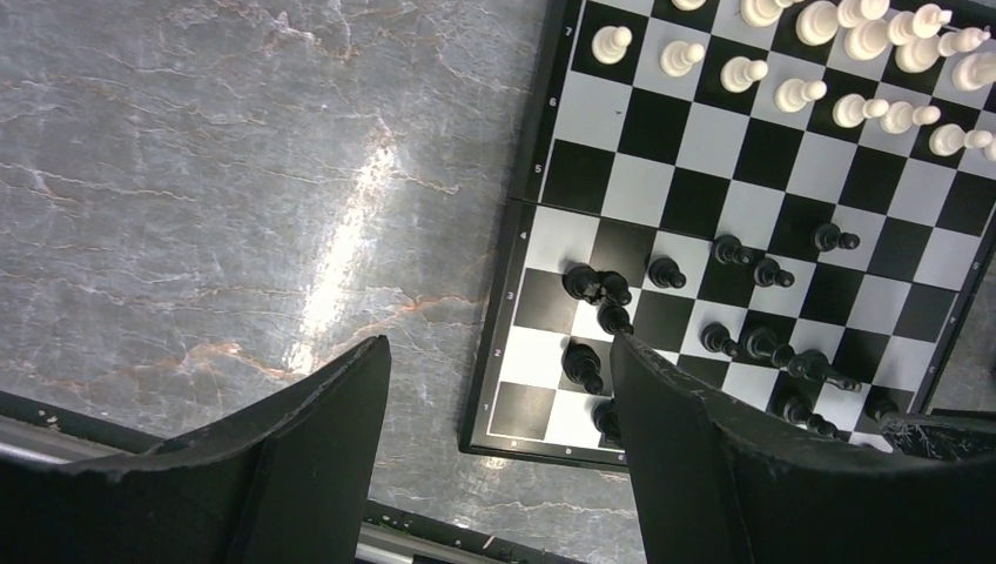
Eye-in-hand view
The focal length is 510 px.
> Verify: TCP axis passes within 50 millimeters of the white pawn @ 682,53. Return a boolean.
false
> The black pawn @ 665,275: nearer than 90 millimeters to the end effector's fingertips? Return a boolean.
false
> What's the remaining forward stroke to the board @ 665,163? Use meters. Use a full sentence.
The axial distance from the jaws to the board @ 665,163 is 0.127 meters.
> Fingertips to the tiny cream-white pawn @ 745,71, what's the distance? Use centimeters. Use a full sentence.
The tiny cream-white pawn @ 745,71 lies roughly 19.0 centimeters from the fingertips.
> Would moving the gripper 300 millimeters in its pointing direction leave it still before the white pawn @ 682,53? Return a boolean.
false
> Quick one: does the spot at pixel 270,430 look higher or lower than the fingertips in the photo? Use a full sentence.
The spot at pixel 270,430 is lower in the photo.
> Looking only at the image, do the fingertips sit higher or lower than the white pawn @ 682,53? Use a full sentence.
The fingertips are lower in the image.
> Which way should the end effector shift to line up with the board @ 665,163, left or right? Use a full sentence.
For alignment with the board @ 665,163, the direction of travel is right.
